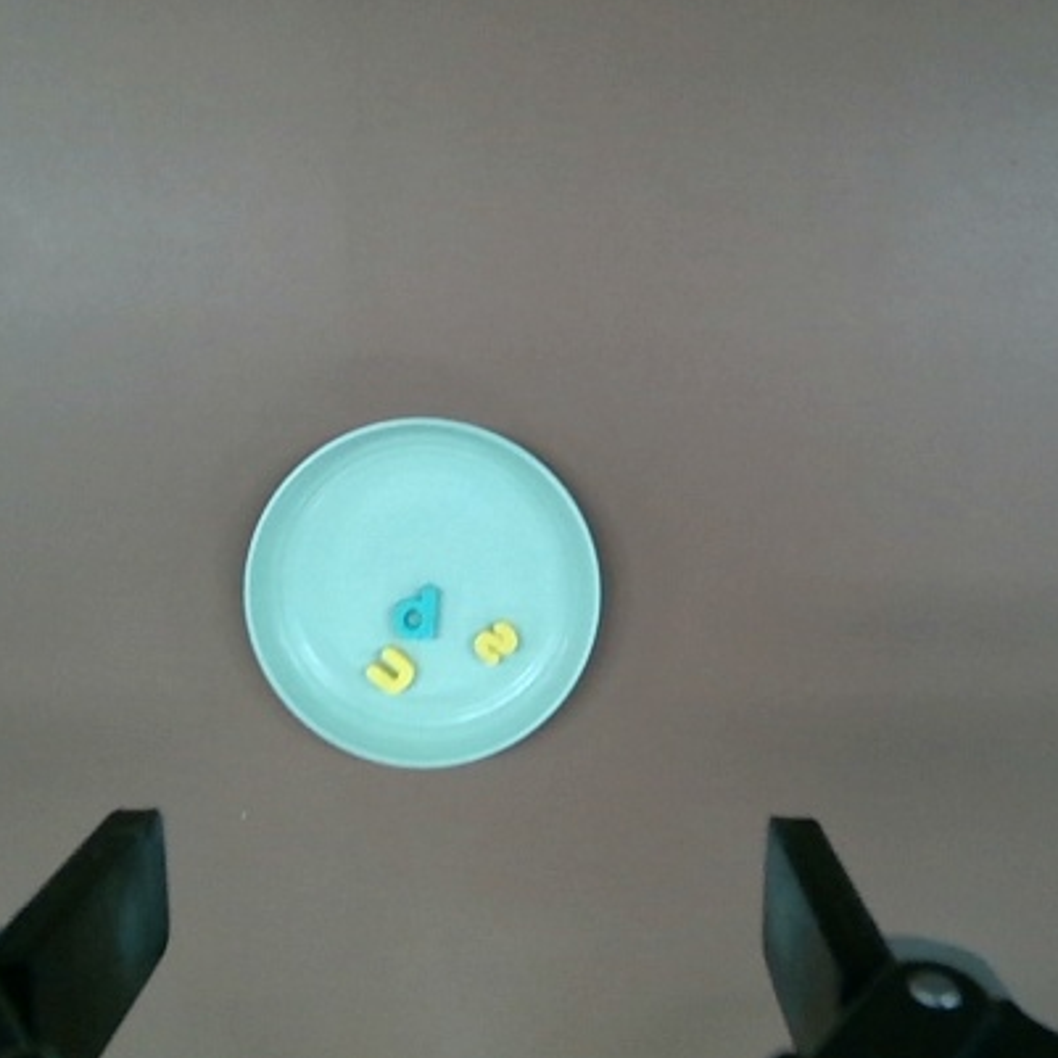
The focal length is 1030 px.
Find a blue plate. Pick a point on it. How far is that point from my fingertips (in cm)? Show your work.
Where the fingertips would meet: at (475, 840), depth ~ 16.4 cm
Blue plate: at (397, 510), depth ~ 58.3 cm
Forward = object depth - fingertip depth = 58.3 - 16.4 = 41.9 cm
Right of the fingertips ~ -7.2 cm
Down from the fingertips ~ -3.6 cm
Total distance = sqrt(forward**2 + right**2 + down**2) = sqrt(41.9**2 + (-7.2)**2 + (-3.6)**2) = 42.7 cm
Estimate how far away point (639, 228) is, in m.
0.574
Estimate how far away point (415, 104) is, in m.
0.567
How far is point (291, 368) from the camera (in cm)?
58.2
